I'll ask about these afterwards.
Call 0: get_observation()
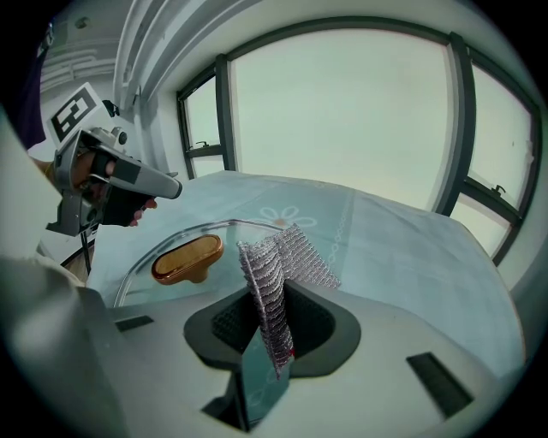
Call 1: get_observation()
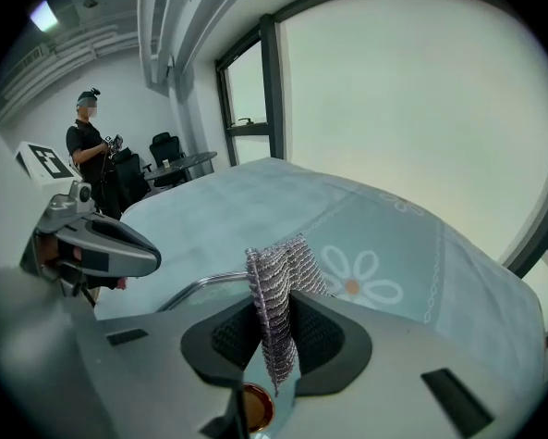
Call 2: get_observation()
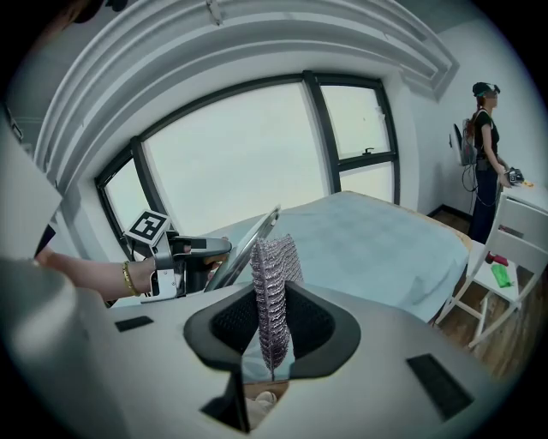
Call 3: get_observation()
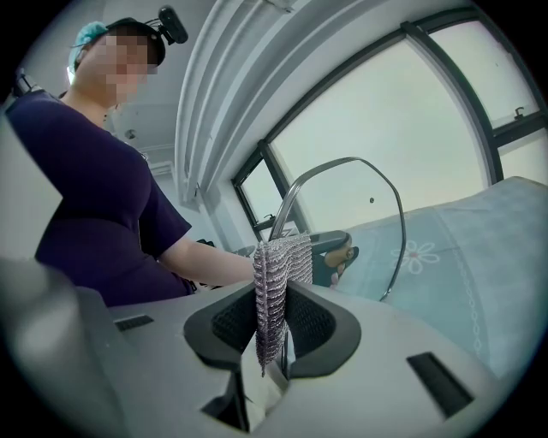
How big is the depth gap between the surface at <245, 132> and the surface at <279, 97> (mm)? About 305 mm
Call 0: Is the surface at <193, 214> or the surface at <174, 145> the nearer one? The surface at <193, 214>
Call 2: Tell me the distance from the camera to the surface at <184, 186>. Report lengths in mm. About 1080 mm
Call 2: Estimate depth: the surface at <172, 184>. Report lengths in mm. About 1060 mm
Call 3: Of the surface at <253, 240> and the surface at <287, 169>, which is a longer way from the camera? The surface at <253, 240>
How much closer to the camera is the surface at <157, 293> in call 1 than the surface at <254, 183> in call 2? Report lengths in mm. 958 mm
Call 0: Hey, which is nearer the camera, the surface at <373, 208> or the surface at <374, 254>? The surface at <374, 254>
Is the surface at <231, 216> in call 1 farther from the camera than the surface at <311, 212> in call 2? No
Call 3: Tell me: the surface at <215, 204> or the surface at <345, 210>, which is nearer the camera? The surface at <345, 210>
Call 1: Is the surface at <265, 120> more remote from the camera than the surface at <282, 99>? Yes
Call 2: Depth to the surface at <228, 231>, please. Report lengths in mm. About 761 mm
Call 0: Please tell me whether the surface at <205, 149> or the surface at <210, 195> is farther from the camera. The surface at <205, 149>
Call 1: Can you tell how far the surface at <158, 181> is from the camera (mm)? About 1613 mm
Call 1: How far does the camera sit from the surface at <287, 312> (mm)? About 92 mm
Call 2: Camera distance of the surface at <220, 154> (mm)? About 1022 mm
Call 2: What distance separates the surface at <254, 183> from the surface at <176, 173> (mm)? About 771 mm
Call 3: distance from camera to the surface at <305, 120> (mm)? About 1014 mm
